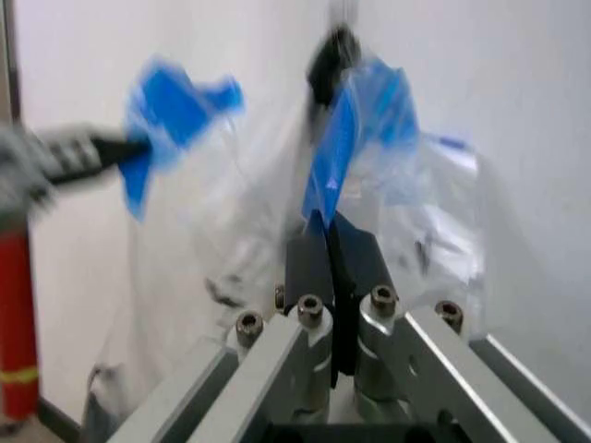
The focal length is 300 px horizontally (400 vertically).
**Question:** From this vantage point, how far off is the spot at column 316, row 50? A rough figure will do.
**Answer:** 362 millimeters

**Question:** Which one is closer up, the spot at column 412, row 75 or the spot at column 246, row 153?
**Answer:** the spot at column 412, row 75

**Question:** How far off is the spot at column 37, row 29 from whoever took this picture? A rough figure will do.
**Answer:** 641 millimeters

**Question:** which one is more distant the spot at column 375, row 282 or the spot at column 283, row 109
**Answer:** the spot at column 283, row 109

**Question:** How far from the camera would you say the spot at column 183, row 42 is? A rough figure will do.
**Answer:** 458 millimeters

